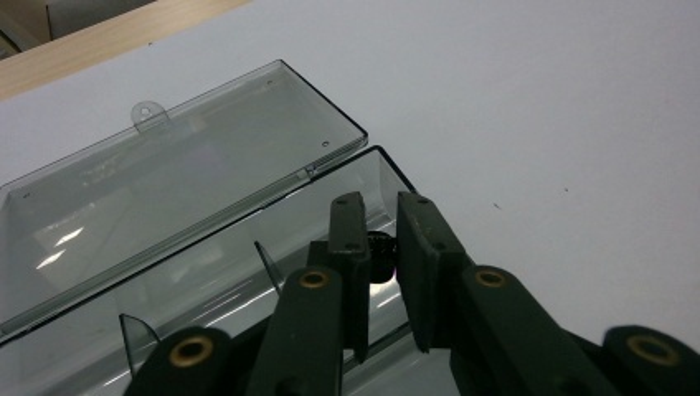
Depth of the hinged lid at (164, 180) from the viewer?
Its depth is about 20.6 cm.
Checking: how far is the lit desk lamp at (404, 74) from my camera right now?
This image doesn't seem to have a lit desk lamp in it.
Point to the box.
(248, 289)
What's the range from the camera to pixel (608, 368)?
The depth is 5.6 cm.
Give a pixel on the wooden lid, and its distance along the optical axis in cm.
I can't see the wooden lid here.
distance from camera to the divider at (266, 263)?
Around 15.5 cm.
